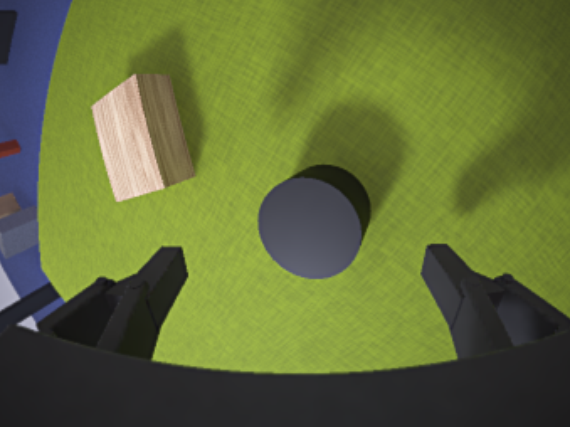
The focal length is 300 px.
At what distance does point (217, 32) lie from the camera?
142 mm

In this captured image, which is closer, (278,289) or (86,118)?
(278,289)

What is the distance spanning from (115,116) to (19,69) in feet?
8.17

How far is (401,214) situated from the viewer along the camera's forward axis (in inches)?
5.39

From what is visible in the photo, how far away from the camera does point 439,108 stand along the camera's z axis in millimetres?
114

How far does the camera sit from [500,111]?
0.10 metres

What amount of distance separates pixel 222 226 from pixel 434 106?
13.4 cm

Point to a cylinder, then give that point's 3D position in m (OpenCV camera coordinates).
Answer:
[315, 221], at (0.012, 0.003, 0.122)

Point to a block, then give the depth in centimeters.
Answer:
(142, 137), 14.9 centimeters

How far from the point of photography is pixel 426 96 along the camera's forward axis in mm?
115

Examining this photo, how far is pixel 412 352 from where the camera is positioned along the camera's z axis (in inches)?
6.26

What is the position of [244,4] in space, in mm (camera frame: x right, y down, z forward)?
(-22, -109, 131)

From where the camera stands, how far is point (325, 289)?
0.17 meters

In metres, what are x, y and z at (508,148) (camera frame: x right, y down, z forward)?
(0.099, -0.028, 0.107)

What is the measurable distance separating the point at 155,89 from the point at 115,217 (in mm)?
126

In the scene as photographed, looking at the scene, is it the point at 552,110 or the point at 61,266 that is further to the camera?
the point at 61,266

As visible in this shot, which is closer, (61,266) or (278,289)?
(278,289)

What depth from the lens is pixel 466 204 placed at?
12.3 cm

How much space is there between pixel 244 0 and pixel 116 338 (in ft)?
0.52
